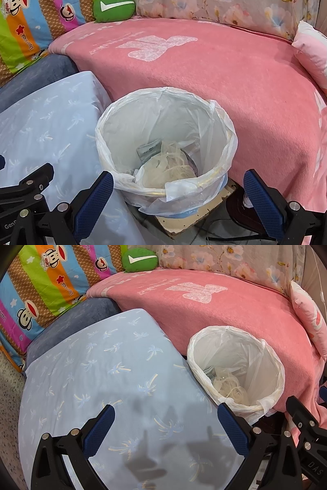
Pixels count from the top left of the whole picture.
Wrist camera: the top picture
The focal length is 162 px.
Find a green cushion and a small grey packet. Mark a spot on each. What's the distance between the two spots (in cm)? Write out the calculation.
Green cushion: pixel (114, 7), depth: about 92.0 cm
Small grey packet: pixel (149, 149), depth: about 45.5 cm
Difference in the image plane: about 109.1 cm
Depth difference = 92.0 - 45.5 = 46.5 cm
Distance = sqrt(difference in the image plane^2 + depth difference^2) = sqrt(109.1^2 + 46.5^2) = 118.6 cm
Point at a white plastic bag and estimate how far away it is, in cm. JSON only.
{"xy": [211, 115], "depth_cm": 32.8}
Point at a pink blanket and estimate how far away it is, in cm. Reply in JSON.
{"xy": [217, 71], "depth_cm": 38.9}
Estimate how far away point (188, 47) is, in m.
0.498
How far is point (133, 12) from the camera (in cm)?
103.3
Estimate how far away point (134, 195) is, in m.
0.225
